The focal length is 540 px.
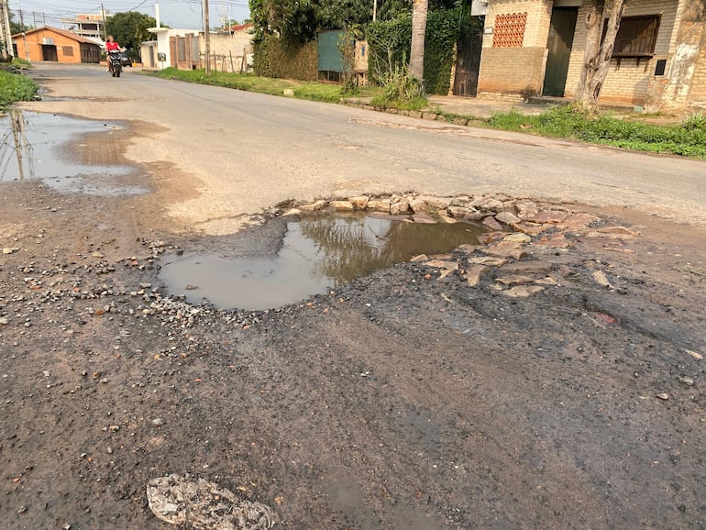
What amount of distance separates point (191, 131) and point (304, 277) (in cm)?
751

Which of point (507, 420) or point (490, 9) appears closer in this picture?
point (507, 420)

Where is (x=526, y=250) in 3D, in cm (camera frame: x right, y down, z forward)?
(148, -12, 459)

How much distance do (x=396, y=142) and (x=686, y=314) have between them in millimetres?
7466

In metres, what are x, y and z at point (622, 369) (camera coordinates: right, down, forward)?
(1.41, 0.55, 2.83)

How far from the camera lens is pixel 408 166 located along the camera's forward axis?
311 inches

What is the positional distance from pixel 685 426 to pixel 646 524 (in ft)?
2.31

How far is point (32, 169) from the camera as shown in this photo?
22.6ft

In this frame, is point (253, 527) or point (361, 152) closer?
point (253, 527)

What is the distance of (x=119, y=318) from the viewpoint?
125 inches

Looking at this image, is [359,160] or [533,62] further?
[533,62]

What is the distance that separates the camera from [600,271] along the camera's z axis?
4117 millimetres

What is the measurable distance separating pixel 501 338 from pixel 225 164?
5497 mm

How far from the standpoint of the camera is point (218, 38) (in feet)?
148

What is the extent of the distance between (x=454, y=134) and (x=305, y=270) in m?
9.31

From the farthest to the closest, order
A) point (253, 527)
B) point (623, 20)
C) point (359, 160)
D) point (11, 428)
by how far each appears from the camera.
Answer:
point (623, 20) > point (359, 160) > point (11, 428) > point (253, 527)

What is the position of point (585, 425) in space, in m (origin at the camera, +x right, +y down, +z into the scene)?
(1.03, 0.71, 2.40)

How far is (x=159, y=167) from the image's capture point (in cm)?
729

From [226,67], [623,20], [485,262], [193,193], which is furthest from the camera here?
[226,67]

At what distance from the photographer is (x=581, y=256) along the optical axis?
446 centimetres

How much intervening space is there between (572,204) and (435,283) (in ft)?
10.1

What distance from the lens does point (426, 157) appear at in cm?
876

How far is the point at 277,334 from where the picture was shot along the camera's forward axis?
311 centimetres
